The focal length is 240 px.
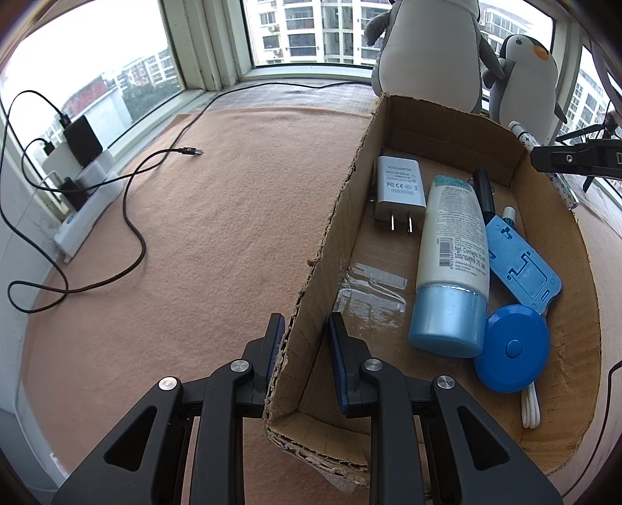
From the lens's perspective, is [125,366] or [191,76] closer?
[125,366]

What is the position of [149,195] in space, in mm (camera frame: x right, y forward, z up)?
(-177, 220, 71)

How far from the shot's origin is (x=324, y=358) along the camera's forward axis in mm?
121

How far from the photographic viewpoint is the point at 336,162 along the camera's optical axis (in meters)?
0.215

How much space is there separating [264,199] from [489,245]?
0.180 metres

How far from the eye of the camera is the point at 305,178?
8.07 inches

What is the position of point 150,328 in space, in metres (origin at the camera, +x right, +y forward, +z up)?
(-0.112, 0.140, -0.050)

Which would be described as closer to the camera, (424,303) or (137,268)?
(424,303)

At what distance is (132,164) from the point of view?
0.268 metres

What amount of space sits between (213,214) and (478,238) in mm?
200

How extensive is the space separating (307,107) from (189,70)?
0.321 meters

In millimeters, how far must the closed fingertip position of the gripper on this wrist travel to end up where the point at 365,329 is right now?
34

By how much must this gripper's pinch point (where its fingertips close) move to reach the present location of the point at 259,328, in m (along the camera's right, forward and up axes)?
(-0.028, 0.007, -0.007)

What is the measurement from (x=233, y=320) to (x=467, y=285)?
0.446 ft

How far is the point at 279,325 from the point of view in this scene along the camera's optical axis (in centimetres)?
10.4

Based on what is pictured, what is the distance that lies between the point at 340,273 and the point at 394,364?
0.060 metres

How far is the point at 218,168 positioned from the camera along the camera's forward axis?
0.746 feet

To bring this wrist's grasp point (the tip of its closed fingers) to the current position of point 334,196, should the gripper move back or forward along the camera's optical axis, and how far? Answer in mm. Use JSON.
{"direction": "forward", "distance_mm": 60}

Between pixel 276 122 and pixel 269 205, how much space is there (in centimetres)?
15.7

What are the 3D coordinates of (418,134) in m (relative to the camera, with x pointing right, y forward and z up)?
(0.110, 0.194, 0.122)

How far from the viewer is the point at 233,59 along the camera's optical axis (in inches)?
14.36

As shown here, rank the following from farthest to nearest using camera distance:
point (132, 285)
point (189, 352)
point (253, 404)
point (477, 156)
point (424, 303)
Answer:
point (477, 156) → point (132, 285) → point (189, 352) → point (424, 303) → point (253, 404)

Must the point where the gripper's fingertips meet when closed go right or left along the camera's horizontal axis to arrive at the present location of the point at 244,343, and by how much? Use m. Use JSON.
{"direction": "left", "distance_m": 0.037}

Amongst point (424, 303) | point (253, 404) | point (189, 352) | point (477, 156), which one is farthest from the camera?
point (477, 156)

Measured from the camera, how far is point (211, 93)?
0.397 metres

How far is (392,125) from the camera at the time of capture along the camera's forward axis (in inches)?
7.79

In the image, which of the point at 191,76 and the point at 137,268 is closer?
the point at 137,268
